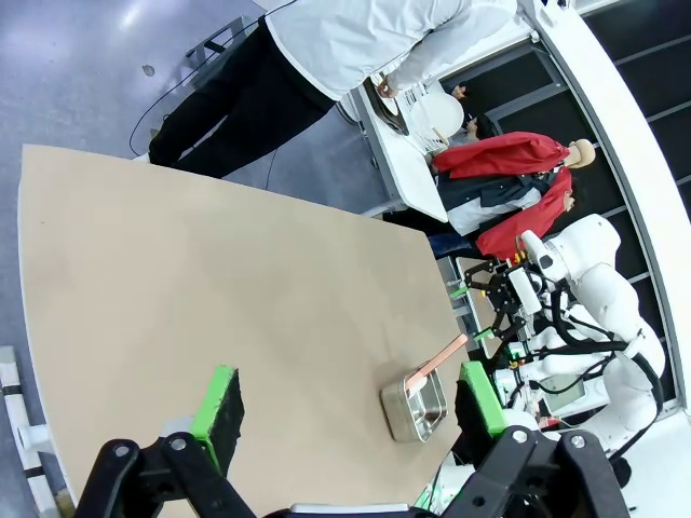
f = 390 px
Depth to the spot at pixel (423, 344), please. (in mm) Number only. 915
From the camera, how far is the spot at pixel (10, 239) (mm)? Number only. 880
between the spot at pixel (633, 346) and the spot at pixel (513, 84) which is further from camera spot at pixel (513, 84)
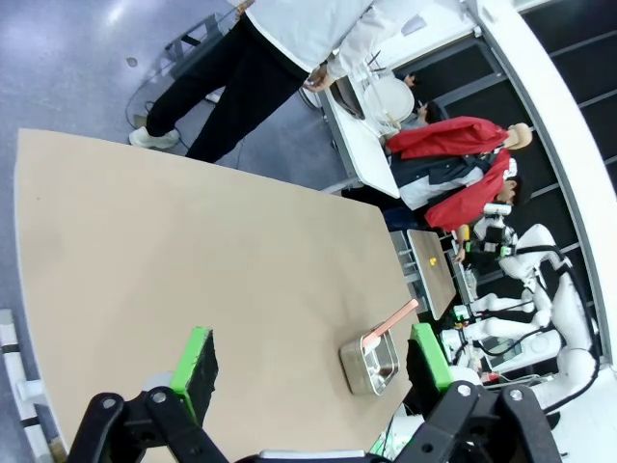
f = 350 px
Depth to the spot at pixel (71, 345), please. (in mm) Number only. 264
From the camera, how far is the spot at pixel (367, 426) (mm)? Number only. 650
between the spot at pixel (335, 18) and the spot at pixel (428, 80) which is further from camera spot at pixel (428, 80)
